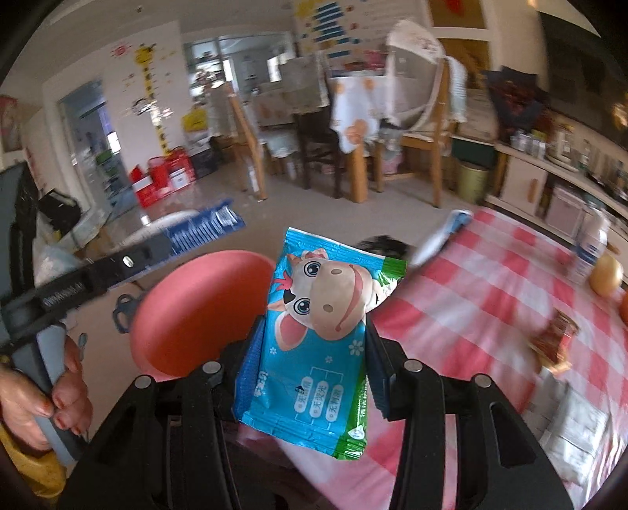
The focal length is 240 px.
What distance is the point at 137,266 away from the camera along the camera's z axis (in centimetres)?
12.6

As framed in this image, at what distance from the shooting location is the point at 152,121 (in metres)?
2.11

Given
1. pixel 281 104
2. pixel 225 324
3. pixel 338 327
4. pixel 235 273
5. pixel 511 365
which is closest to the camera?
pixel 338 327

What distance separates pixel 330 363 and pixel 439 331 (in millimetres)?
210

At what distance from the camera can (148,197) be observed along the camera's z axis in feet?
7.41

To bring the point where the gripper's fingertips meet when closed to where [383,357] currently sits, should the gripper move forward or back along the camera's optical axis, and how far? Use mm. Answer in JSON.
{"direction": "back", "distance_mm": 48}

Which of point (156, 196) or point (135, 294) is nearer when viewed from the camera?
point (135, 294)

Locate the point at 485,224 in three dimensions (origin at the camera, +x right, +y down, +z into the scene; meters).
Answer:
(0.344, -0.071, 0.399)

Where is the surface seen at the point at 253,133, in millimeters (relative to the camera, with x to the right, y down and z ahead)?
(-413, -837, 1405)

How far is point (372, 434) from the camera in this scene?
0.18 meters

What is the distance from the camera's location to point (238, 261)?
34.9 centimetres

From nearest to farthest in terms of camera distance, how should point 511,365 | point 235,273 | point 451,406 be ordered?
point 451,406
point 511,365
point 235,273

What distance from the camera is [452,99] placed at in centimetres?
88.2

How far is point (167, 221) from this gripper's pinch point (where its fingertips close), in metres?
0.14

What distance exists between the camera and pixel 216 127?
1510 millimetres

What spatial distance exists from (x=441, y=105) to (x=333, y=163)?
757 millimetres

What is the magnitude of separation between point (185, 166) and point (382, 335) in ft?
9.66

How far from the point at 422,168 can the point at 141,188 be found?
287.8 cm

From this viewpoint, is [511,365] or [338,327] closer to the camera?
[338,327]

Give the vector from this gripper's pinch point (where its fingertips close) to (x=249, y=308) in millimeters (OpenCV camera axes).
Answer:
(-115, 47, 270)

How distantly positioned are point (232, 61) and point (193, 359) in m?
4.93

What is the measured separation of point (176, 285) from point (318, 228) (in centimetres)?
105.0

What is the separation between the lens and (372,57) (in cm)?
111.8

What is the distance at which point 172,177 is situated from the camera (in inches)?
92.75

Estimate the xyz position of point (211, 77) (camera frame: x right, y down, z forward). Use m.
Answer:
(-1.731, -3.014, 2.874)

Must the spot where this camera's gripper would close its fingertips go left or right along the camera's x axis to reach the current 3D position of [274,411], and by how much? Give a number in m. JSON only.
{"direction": "left", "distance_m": 0.019}

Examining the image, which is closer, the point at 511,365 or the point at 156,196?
the point at 511,365
